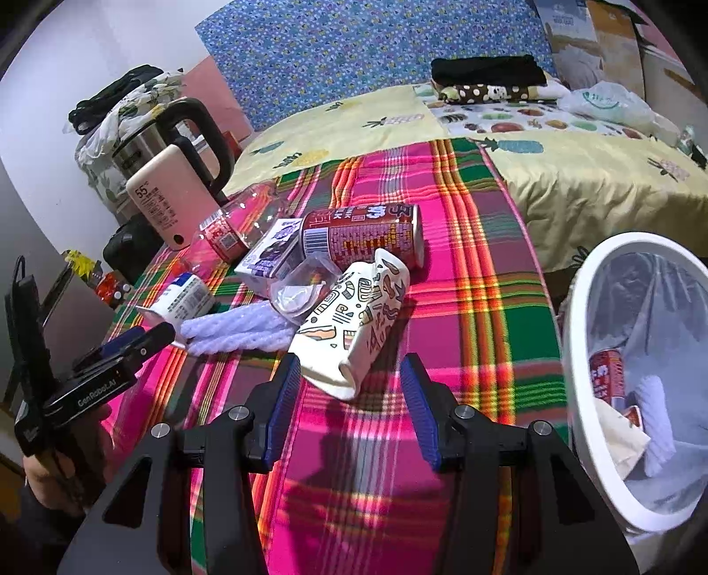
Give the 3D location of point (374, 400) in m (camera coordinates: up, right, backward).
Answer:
(-0.062, 0.016, -0.149)

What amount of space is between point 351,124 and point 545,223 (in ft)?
2.365

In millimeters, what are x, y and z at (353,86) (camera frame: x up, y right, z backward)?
(991, 36, -1034)

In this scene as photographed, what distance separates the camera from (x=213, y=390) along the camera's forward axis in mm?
193

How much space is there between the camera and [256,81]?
1.040m

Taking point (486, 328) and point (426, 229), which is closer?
point (486, 328)

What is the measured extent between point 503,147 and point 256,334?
56.2 cm

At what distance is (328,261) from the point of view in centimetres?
18.1

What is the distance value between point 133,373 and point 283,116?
4.807ft

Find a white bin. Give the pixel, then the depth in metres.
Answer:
(571, 354), 0.114 metres

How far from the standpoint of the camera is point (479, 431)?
0.067 m

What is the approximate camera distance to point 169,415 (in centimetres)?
18.9

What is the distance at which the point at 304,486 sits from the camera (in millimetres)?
126

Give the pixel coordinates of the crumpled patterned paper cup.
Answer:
[354,319]

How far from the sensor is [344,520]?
0.352 ft

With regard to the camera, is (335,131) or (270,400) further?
(335,131)

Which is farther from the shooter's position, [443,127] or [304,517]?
[443,127]

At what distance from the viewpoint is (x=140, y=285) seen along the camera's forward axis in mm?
385

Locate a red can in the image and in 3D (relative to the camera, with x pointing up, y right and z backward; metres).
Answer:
(363, 237), at (0.037, 0.011, -0.178)

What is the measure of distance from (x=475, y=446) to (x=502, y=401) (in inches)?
3.12
